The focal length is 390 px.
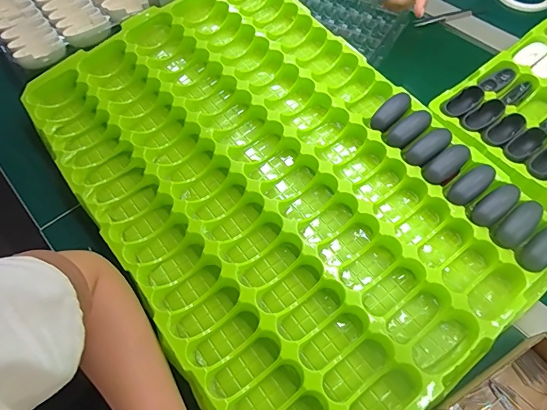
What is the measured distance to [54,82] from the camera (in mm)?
511

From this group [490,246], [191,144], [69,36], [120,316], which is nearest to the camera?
[120,316]

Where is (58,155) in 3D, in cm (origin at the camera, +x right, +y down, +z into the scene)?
(-25.3, -5.8, 45.4)

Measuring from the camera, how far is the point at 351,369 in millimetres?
352

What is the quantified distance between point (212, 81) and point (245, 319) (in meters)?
0.308

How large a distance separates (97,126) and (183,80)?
0.126 m

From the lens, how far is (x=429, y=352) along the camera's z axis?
0.355 m

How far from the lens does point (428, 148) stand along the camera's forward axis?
1.406 ft

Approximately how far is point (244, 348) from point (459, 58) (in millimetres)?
577

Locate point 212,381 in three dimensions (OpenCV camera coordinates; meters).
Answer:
(-0.055, 0.159, 0.347)

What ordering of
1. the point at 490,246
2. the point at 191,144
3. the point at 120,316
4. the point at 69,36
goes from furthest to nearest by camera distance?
the point at 69,36 > the point at 191,144 > the point at 490,246 > the point at 120,316

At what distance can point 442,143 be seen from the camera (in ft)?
1.414

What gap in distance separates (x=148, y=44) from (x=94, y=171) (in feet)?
0.665

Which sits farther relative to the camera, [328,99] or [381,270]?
[328,99]

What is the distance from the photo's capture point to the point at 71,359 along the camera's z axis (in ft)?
0.856

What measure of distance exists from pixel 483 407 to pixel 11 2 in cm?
81.8

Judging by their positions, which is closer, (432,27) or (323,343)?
(323,343)

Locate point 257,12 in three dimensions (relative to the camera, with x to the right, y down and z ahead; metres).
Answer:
(-0.024, -0.292, 0.582)

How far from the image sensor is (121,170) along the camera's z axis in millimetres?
457

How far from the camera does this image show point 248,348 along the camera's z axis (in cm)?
35.9

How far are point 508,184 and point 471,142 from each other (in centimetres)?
7.3

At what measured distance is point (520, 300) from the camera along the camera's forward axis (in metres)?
0.357

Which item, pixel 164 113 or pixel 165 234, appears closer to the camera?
pixel 165 234
